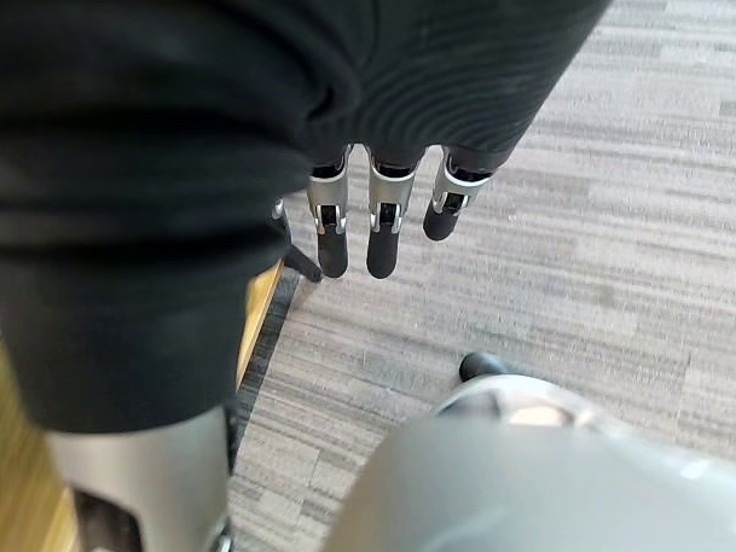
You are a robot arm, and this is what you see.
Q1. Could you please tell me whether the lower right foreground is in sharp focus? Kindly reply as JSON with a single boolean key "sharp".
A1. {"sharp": false}

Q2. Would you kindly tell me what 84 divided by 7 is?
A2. It is 12.

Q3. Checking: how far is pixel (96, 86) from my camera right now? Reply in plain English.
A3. Roughly 3.5 cm from the viewpoint.

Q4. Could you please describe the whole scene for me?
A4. A black robotic hand with silver-jointed, dark-tipped fingers hangs over a floor with streaky grey carpet. A blurry, smooth pale grey shape fills the lower right, with a small dark rounded piece beside it. A yellowish, wood-like surface is visible along the left side.

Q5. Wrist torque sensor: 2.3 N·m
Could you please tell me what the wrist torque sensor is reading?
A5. 2.3 N·m

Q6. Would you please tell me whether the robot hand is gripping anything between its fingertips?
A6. No, nothing is held between the visible fingertips.

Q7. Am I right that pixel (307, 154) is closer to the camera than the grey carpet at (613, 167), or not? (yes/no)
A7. Yes

